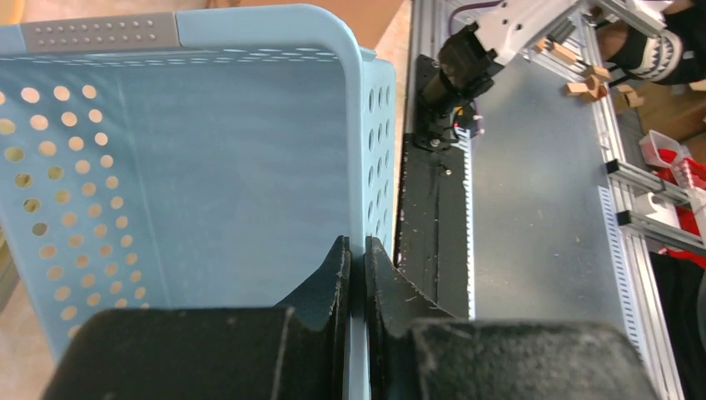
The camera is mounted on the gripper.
**Question:** Can you tell how far the spot at column 159, row 44 is from the camera?
**Answer:** about 121 mm

**Question:** Which is more close to camera, the spot at column 202, row 193 or the spot at column 370, row 27?
**Answer:** the spot at column 202, row 193

**Question:** Determine whether the spot at column 515, row 222 is positioned farther from the camera than the spot at column 629, row 182.
**Answer:** nope

